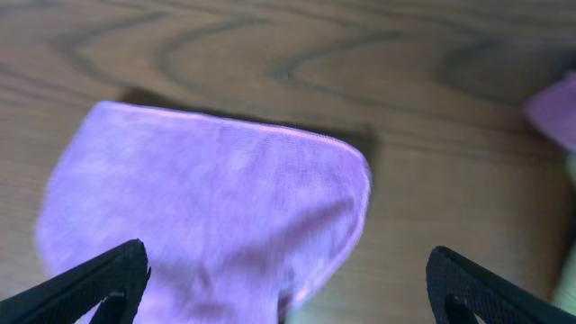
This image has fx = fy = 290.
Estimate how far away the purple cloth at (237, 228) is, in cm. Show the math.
Physical size ≈ 28.1 cm
Edges: (45, 198), (352, 247)
Apparent size = sqrt((352 - 45)^2 + (247 - 198)^2) = 311 px
Distance = focal length * physical size / apparent size = 290 * 28.1 / 311 = 26.2 cm
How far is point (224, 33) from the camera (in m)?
0.257
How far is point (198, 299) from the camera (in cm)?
23.9
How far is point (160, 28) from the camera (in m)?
0.262
